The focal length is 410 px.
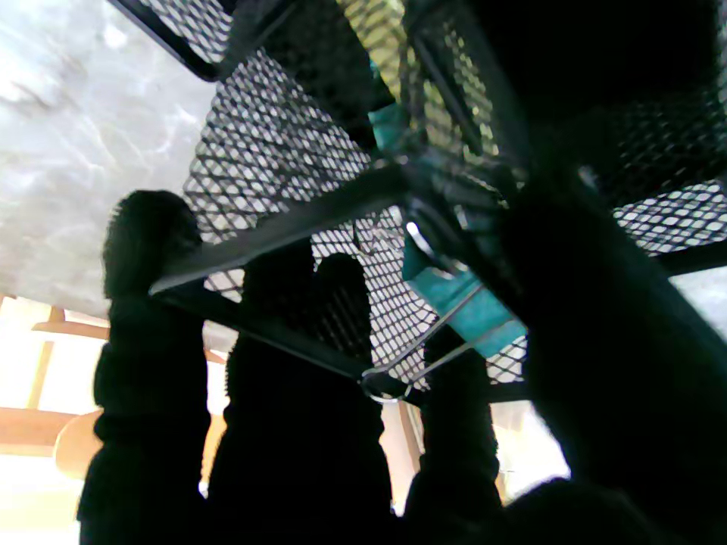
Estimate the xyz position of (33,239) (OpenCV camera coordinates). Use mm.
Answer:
(-190, -19, 230)

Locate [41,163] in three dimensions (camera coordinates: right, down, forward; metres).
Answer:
(-0.142, -0.048, 0.176)

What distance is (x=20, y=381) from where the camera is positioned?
27.6 cm

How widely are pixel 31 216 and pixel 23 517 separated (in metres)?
0.182

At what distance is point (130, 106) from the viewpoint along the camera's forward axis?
0.150 meters

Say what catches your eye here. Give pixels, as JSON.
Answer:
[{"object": "teal binder clip", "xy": [460, 291]}]

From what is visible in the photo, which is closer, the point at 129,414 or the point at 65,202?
the point at 129,414

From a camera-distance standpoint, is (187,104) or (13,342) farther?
(13,342)

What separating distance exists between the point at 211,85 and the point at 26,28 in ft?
0.186

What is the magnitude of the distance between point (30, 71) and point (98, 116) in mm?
24

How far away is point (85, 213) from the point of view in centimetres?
20.8

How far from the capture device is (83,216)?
0.686 ft

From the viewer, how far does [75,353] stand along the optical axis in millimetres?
309

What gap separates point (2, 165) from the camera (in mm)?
177

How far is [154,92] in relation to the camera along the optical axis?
0.145m

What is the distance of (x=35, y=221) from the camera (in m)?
0.214

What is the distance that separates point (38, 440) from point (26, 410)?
0.075ft

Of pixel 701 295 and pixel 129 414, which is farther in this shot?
pixel 701 295
